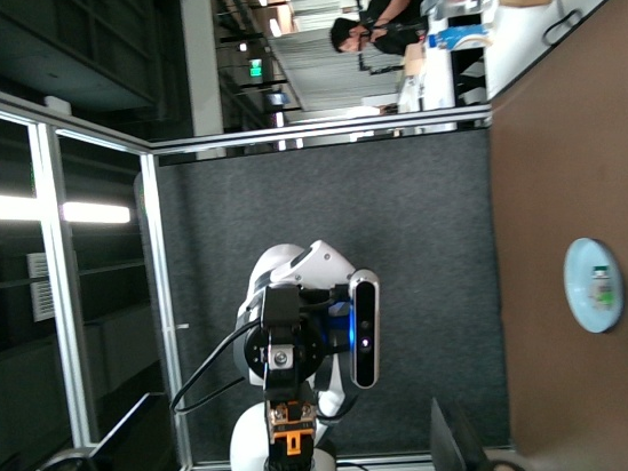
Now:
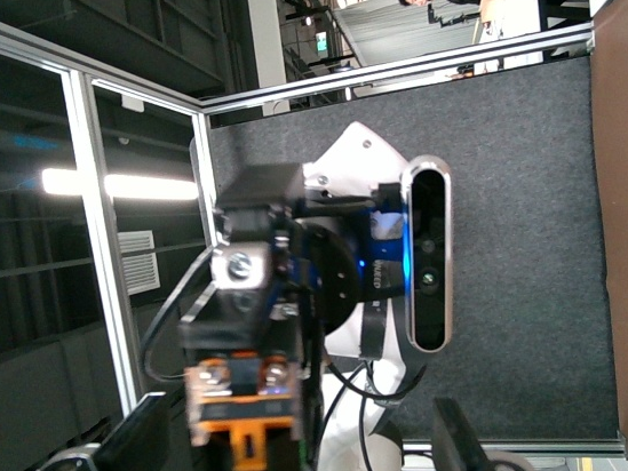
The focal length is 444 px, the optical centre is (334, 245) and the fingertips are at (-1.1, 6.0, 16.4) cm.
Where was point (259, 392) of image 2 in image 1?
[300, 419]
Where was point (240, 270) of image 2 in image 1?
[281, 359]
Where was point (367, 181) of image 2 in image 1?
[327, 279]
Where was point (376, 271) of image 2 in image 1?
[332, 335]
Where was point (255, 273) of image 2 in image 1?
[288, 361]
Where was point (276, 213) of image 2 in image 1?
[294, 329]
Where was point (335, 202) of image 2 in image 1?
[311, 301]
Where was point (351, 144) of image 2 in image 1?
[317, 257]
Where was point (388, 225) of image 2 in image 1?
[339, 306]
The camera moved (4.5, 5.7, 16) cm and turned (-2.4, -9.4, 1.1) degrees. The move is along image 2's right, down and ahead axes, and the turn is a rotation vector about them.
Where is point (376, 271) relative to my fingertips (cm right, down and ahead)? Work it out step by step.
Match in image 1: (332, 335)
Lens distortion: small
Corrected for the turn = (332, 335) rotated by (2.4, 9.4, -1.1) degrees = (407, 316)
Shift in y = 316 - 271 = 45 px
Pixels from centre = 316 - 245 = 71 px
Depth = (focal length * move down - pixels from centre * move ahead) / shift = (444 * 5.7 - 71 * 16) / 45 = (2530.8 - 1136) / 45 = 1394.8 / 45 = 31.0 cm
Right of the camera = (x - centre x) * depth / focal length = (376 - 334) * 31.0 / 444 = 2.9 cm
Down from the camera = (y - centre y) * depth / focal length = (271 - 245) * 31.0 / 444 = 1.8 cm
Offset = (right, down, depth) - fingertips = (2.9, 1.8, 31.0) - (-1.1, 6.0, 16.4) = (4.0, -4.2, 14.6) cm
Between the fingers? no
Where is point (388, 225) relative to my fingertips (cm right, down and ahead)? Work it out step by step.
Match in image 1: (339, 306)
Lens distortion: small
Corrected for the turn = (339, 306) rotated by (2.4, 9.4, -1.1) degrees = (413, 287)
Shift in y = 287 - 225 = 62 px
Pixels from centre = 287 - 245 = 42 px
Depth = (focal length * move down - pixels from centre * move ahead) / shift = (444 * 5.7 - 42 * 16) / 62 = (2530.8 - 672) / 62 = 1858.8 / 62 = 30.0 cm
Right of the camera = (x - centre x) * depth / focal length = (388 - 334) * 30.0 / 444 = 3.6 cm
Down from the camera = (y - centre y) * depth / focal length = (225 - 245) * 30.0 / 444 = -1.4 cm
Offset = (right, down, depth) - fingertips = (3.6, -1.4, 30.0) - (-1.1, 6.0, 16.4) = (4.7, -7.4, 13.6) cm
Between the fingers? no
